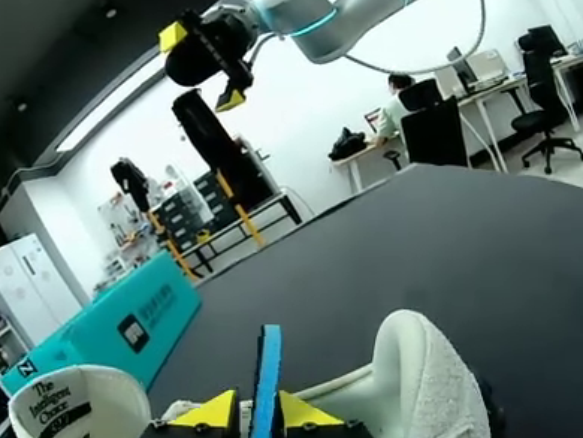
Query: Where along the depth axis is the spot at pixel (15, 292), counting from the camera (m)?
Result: 2.02 m.
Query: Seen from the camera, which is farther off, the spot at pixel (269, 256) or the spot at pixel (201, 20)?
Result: The spot at pixel (269, 256).
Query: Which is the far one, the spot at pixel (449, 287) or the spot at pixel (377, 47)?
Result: The spot at pixel (377, 47).
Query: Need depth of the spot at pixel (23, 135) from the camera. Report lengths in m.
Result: 2.65 m.
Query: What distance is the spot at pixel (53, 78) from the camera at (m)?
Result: 2.52 m.
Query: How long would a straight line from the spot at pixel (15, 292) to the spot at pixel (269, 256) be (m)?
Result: 2.79 m.
